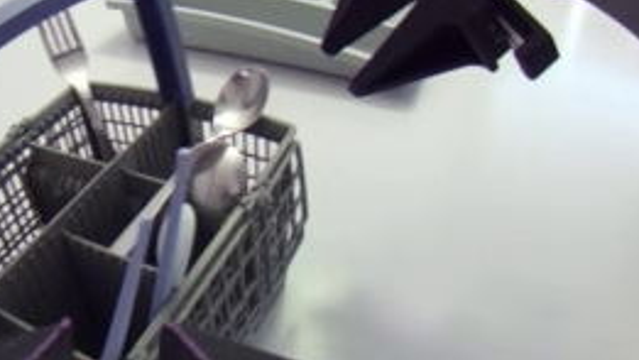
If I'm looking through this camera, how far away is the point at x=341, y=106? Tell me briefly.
Estimated at 20.6 inches.
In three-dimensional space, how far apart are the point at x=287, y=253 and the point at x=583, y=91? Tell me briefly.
roughly 17.0 inches
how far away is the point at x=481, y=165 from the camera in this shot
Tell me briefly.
18.4 inches from the camera.
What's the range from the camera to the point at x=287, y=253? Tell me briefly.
Depth: 13.0 inches.
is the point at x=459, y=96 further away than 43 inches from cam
No.
